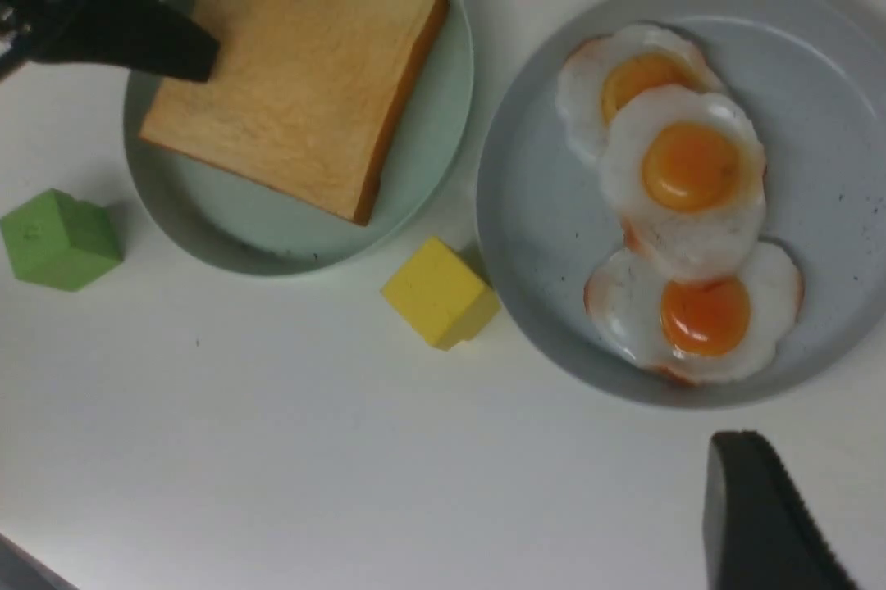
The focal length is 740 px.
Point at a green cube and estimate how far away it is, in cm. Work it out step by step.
Position in the image: (59, 234)
Edges: (36, 196), (82, 287)
Span in pixels = √((82 − 36)² + (287 − 196)²) = 102 px
Real span ≈ 5.0 cm
Distance from the camera = focal length × real span ÷ span in pixels = 740 × 5.0 ÷ 102 = 36.3 cm
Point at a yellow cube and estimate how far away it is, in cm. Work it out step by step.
Position in the image: (435, 292)
Edges: (406, 263), (477, 333)
Span in pixels = √((477 − 406)² + (333 − 263)²) = 100 px
Real span ≈ 4.5 cm
Distance from the camera = focal length × real span ÷ span in pixels = 740 × 4.5 ÷ 100 = 33.3 cm
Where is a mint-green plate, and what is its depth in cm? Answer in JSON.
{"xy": [238, 224], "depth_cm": 38.0}
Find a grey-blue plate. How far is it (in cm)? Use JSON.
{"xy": [806, 68], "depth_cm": 32.8}
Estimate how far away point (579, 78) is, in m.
0.34
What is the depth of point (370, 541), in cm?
34.3
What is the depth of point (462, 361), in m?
0.35
